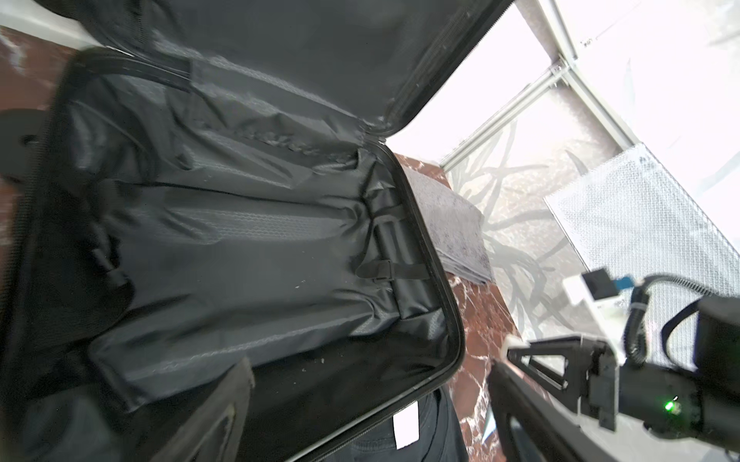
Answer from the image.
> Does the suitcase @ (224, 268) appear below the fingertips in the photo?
No.
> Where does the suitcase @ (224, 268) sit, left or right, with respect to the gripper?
Left.
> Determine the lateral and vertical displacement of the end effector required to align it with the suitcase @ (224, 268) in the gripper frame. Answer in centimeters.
You'd move 15.3cm left and 7.3cm down.
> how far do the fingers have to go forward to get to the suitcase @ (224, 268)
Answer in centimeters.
17.5cm in the pointing direction.
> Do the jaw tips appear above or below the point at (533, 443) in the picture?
In the picture, the jaw tips are above the point at (533, 443).
